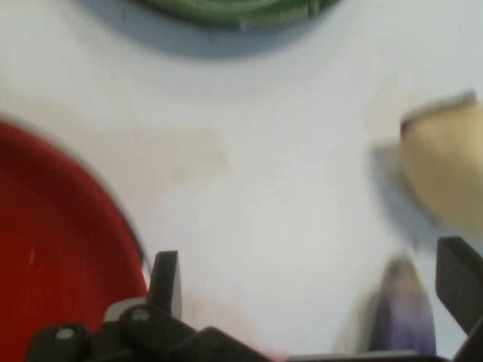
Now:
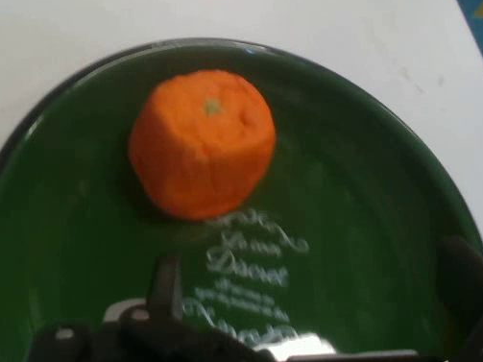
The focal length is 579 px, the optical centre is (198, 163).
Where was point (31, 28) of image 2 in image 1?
out of view
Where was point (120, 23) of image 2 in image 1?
out of view
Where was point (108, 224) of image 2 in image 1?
out of view
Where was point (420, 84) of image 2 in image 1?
out of view
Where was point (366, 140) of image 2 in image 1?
out of view
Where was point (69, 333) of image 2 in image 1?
on the gripper
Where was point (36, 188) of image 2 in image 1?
out of view
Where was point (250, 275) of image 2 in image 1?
out of view
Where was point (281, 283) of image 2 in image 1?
out of view
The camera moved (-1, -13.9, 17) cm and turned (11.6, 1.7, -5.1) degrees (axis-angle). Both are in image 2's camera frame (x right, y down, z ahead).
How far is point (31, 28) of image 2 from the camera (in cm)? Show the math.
In image 1: out of view, so can't triangulate
Depth by eye ≈ 31.0 cm
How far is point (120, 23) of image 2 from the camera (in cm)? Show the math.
In image 1: out of view, so can't triangulate
Depth by eye ≈ 32.8 cm
